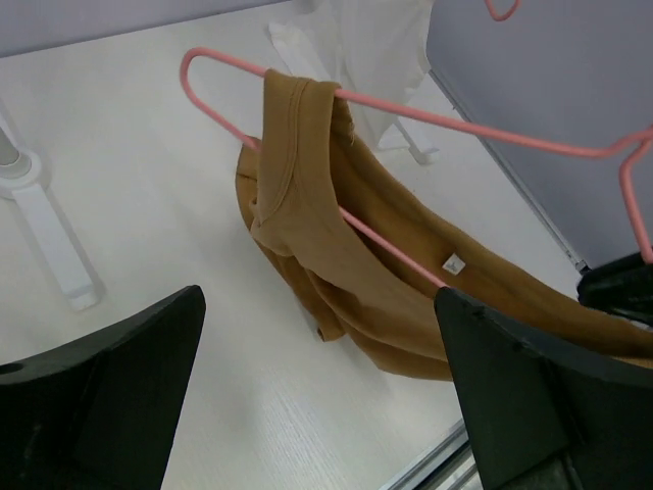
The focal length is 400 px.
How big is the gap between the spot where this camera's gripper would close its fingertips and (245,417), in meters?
0.34

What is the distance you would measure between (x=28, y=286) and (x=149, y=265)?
0.403ft

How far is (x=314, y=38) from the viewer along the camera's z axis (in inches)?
25.74

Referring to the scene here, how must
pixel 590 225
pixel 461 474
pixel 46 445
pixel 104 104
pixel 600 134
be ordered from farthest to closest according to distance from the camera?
pixel 590 225 → pixel 600 134 → pixel 104 104 → pixel 461 474 → pixel 46 445

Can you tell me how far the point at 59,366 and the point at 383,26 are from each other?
20.76 inches

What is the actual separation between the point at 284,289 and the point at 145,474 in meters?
0.39

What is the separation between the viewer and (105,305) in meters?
0.44

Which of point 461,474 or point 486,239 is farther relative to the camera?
point 486,239

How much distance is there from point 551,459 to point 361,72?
0.58 meters

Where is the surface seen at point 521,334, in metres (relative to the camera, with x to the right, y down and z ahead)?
(0.049, 0.021, 0.099)

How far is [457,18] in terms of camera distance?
2.328 feet

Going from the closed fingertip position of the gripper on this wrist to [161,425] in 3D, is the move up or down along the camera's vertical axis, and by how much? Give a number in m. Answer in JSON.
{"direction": "down", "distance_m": 0.031}

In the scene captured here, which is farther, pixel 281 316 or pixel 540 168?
pixel 540 168

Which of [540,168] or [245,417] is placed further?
[540,168]

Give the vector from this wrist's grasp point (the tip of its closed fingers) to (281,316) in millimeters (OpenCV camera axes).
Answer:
(-55, 63, 334)

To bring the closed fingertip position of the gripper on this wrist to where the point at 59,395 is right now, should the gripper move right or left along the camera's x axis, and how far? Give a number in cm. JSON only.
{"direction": "left", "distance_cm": 4.6}

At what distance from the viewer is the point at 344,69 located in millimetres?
633

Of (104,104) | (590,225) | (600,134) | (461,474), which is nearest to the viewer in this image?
(461,474)

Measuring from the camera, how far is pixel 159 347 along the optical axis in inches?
4.37

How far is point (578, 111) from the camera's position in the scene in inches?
23.94

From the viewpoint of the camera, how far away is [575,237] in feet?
2.24

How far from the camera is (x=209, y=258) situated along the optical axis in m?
0.49

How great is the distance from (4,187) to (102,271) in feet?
0.45

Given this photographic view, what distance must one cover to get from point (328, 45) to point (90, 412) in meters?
0.69

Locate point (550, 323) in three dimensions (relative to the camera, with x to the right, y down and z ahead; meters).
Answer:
(0.112, 0.038, 0.199)

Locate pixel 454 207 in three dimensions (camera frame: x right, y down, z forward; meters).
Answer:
(0.196, -0.063, 0.614)

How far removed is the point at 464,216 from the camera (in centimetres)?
61.2
